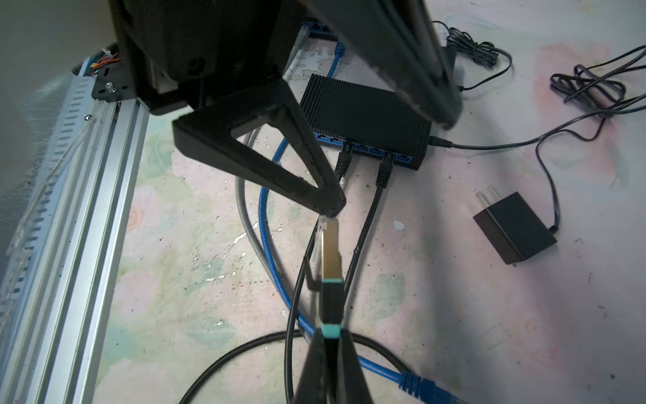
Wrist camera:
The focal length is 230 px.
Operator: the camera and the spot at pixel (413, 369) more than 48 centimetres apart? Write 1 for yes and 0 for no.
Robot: 0
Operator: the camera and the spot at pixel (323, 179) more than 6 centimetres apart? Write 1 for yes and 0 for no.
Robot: 1
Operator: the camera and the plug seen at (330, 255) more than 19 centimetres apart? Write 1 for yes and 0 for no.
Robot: 0
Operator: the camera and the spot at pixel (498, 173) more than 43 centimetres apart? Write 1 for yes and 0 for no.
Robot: 0
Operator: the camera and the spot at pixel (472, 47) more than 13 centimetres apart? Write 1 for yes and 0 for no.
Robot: 1
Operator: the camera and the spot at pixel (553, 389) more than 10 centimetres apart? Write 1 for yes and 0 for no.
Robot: 1
